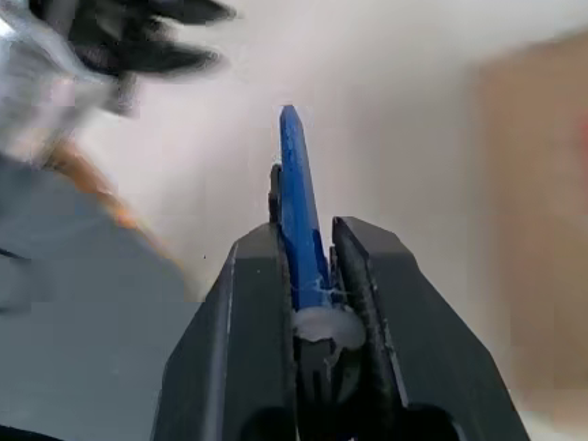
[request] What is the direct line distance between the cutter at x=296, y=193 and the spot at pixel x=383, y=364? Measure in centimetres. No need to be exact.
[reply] 4 centimetres
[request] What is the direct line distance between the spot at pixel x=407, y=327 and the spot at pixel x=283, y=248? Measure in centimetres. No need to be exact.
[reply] 2 centimetres
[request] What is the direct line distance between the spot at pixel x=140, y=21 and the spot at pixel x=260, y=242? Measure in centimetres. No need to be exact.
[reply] 26 centimetres
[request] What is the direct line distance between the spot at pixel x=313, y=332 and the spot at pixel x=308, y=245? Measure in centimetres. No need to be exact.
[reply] 2 centimetres
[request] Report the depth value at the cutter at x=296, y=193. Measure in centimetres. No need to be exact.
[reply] Maybe 10 centimetres.
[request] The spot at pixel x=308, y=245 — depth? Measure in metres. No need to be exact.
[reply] It's 0.08 metres away.
